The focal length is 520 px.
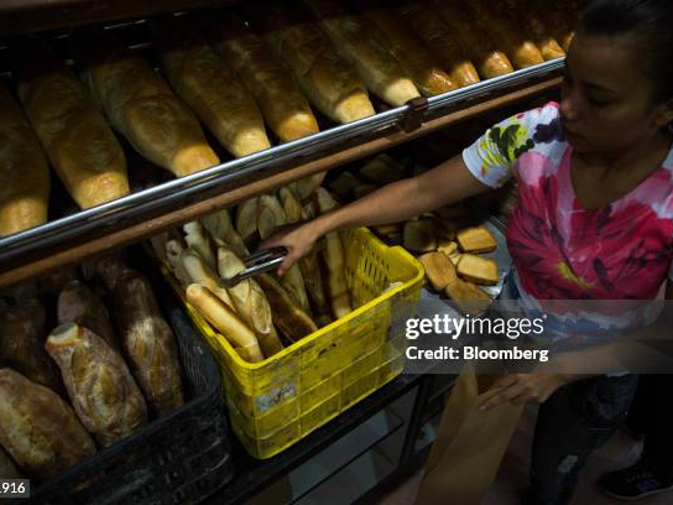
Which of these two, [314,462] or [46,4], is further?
[314,462]

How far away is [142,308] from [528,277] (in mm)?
920

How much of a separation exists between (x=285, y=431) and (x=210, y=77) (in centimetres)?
83

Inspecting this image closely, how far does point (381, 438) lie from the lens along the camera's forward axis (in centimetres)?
177

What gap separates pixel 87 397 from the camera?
1.01 metres

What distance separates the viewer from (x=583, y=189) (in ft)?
3.46

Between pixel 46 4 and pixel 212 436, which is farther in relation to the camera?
pixel 212 436

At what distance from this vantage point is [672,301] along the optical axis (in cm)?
105

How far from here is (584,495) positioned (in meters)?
1.91

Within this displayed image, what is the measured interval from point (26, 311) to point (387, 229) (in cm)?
117

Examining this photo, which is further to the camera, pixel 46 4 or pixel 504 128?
pixel 504 128

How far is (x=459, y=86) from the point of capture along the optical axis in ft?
4.28

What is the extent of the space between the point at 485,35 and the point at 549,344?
843 mm

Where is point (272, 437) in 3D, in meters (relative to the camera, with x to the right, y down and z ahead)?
(-0.15, 0.44, 1.23)

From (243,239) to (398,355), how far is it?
53 cm

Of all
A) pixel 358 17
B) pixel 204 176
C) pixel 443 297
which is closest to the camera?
pixel 204 176

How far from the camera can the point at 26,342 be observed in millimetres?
1039

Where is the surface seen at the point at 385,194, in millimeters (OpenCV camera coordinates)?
(121, -143, 1294)

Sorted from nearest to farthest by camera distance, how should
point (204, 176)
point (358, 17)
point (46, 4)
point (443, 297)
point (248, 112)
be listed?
point (46, 4) < point (204, 176) < point (248, 112) < point (358, 17) < point (443, 297)

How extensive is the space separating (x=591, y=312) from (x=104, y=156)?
1.07 m

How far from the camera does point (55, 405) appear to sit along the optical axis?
989 mm

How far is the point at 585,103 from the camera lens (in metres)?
0.88

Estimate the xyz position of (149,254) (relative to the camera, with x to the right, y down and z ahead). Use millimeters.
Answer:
(-470, 5, 1289)
